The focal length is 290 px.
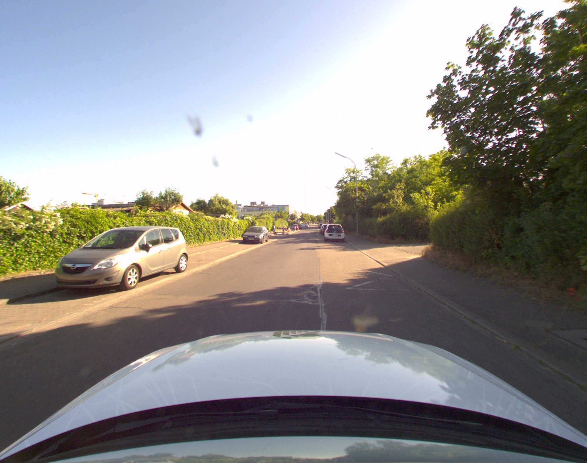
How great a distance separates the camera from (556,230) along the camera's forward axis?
205 inches

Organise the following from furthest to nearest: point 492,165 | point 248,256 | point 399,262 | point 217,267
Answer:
point 248,256 → point 399,262 → point 217,267 → point 492,165

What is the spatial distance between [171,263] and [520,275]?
375 inches

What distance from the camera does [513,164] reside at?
6592mm

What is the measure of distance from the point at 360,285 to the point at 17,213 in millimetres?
10037

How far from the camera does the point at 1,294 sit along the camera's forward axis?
19.4 ft

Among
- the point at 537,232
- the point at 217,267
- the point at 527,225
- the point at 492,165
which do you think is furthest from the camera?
the point at 217,267

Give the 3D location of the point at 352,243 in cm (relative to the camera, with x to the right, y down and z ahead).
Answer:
(455, 91, 2223)

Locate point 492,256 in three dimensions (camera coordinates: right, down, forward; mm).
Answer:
(5132, 634, 7431)

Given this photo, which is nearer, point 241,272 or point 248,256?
point 241,272

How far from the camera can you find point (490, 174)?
7.05m

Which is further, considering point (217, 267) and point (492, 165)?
point (217, 267)

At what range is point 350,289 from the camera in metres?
6.54

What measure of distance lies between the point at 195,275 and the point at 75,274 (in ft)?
9.46

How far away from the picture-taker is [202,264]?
37.3ft

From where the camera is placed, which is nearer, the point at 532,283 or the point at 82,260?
the point at 532,283

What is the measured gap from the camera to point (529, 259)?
6009 millimetres

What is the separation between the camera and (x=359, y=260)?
1181cm

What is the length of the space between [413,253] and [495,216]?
245 inches

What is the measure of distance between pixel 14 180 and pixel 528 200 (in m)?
21.7

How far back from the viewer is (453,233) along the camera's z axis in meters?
9.24

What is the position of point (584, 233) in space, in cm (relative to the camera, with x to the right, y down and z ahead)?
(480, 3, 475)

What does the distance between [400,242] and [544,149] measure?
14.6 meters
